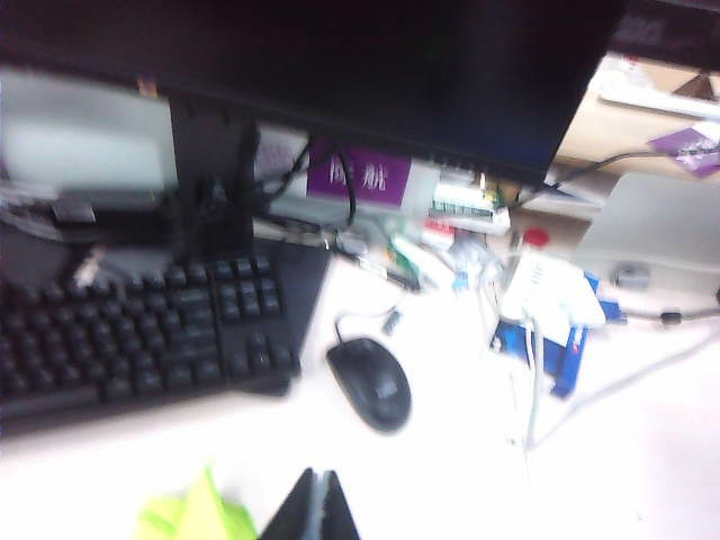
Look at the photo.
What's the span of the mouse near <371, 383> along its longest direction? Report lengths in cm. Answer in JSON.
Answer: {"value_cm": 10.1}
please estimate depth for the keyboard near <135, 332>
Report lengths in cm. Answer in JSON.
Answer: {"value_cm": 46.6}
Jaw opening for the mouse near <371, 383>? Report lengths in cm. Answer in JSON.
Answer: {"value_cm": 5.9}
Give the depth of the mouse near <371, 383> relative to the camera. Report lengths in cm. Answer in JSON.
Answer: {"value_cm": 48.2}
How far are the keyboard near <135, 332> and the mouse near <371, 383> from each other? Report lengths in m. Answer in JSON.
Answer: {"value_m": 0.221}
